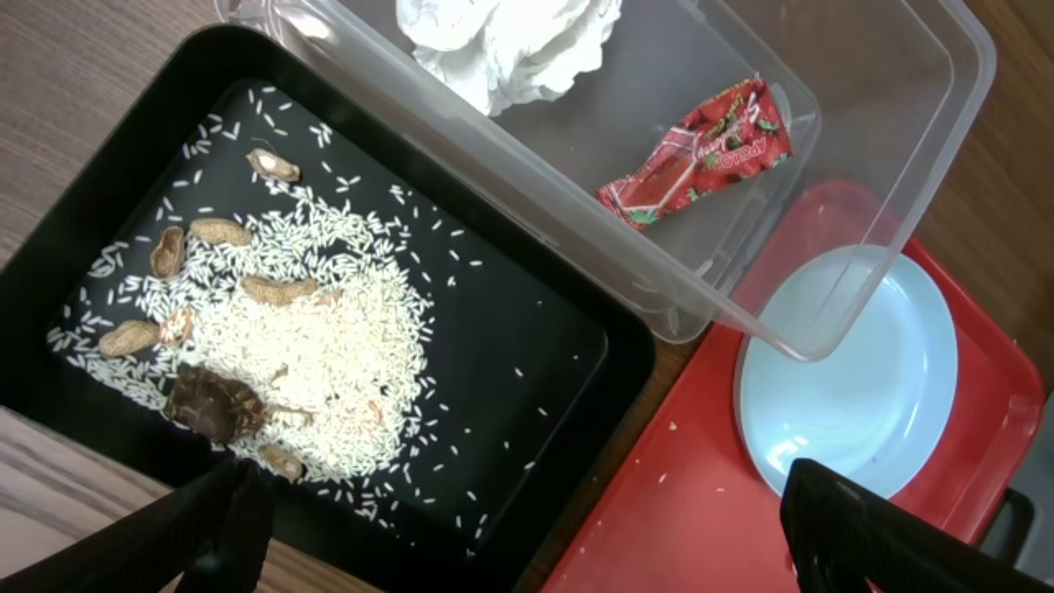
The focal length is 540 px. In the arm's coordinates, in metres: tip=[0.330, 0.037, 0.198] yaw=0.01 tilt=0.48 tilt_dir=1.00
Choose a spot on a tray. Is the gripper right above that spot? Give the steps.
Tray: pixel (682, 534)
Going straight down, the gripper lands at: (422, 336)
Offset right in the image ~ 0.170 m
Offset up in the image ~ -0.137 m
Image right, in the arm's axes = (cos(yaw), sin(yaw)) = (cos(0.01), sin(0.01)) = (1.000, 0.010)
Image up, in the arm's axes = (-sin(yaw), cos(yaw)) = (-0.010, 1.000)
Move = offset right * image right + offset up * image up = 0.170 * (1.000, 0.010) + (-0.137) * (-0.010, 1.000) = (0.171, -0.135) m
Goal = tip + move = (0.330, 0.037) + (0.171, -0.135) = (0.501, -0.098) m
Length of the move = sqrt(0.171**2 + (-0.135)**2) = 0.218 m
Lined up (within 0.02 m)? 0.218 >= 0.02, so no
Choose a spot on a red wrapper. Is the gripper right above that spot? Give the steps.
Red wrapper: pixel (727, 142)
Going straight down, the gripper lands at: (422, 336)
Offset right in the image ~ 0.178 m
Offset up in the image ~ 0.115 m
Image right, in the arm's axes = (cos(yaw), sin(yaw)) = (cos(0.01), sin(0.01)) = (1.000, 0.010)
Image up, in the arm's axes = (-sin(yaw), cos(yaw)) = (-0.010, 1.000)
Move = offset right * image right + offset up * image up = 0.178 * (1.000, 0.010) + 0.115 * (-0.010, 1.000) = (0.177, 0.117) m
Goal = tip + move = (0.330, 0.037) + (0.177, 0.117) = (0.507, 0.154) m
Length of the move = sqrt(0.177**2 + 0.117**2) = 0.212 m
Lined up (within 0.02 m)? 0.212 >= 0.02, so no
